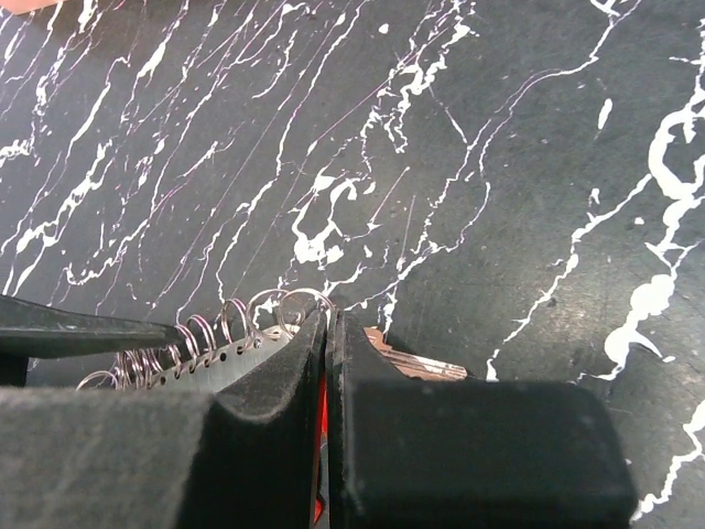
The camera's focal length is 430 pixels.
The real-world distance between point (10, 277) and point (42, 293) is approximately 0.051 m.
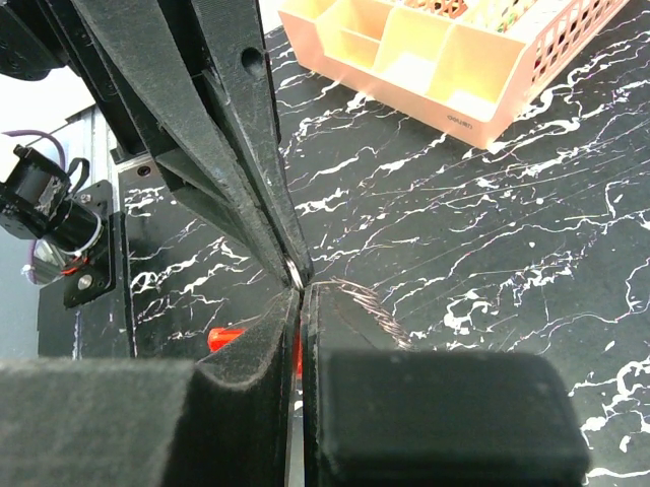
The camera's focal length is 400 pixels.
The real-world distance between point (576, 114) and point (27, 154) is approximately 0.584 m.
